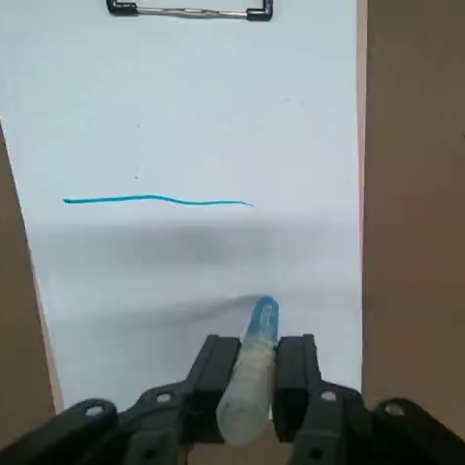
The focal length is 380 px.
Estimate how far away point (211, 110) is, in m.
0.23
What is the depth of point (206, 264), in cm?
25.4
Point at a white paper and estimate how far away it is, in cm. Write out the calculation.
Position in the image: (194, 125)
Edge pixels: (20, 205), (358, 201)
Size in the image = √((358 − 20)² + (205 − 201)²) = 338 px
True size ≈ 21.7 cm
Depth = focal length × true size ÷ size in the image = 380 × 21.7 ÷ 338 = 24.4 cm
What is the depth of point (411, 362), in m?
0.31
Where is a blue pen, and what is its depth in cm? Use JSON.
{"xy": [253, 362], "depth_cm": 12.4}
